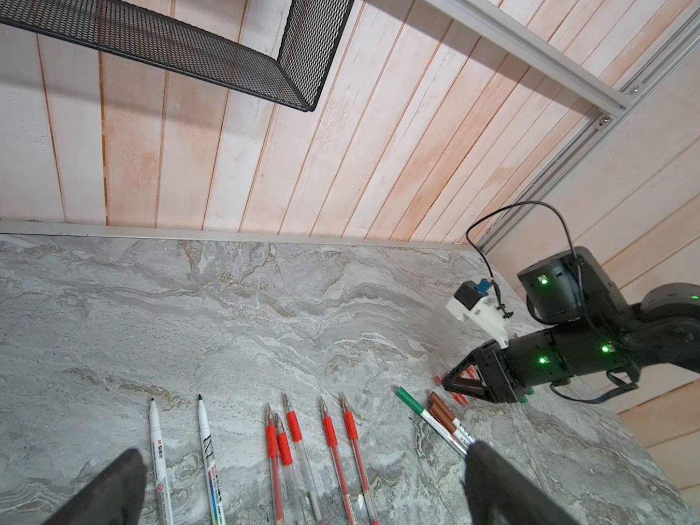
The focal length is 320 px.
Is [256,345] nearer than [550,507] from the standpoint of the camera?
No

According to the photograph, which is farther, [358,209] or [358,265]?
[358,209]

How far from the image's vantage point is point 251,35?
0.38 m

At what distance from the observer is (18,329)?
28.3 centimetres

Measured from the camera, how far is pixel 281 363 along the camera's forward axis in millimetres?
409

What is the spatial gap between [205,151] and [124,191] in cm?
12.5

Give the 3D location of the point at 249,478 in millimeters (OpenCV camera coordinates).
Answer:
(-101, 203, 306)

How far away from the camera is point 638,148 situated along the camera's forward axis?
2.477 feet

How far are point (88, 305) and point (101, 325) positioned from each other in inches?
1.14

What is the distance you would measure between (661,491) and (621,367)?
421mm

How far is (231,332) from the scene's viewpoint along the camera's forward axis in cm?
40.1

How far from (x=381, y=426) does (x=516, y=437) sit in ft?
0.80

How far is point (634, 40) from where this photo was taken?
26.43 inches

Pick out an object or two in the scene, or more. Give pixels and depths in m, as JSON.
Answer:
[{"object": "pens", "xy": [329, 432], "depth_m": 0.372}]

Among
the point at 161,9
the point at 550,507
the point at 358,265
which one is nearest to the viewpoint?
the point at 550,507

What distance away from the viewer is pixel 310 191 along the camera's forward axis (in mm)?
581

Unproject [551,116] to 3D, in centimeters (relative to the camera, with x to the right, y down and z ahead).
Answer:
(40.1, -27.5, 74.2)

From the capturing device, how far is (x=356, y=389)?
439 mm
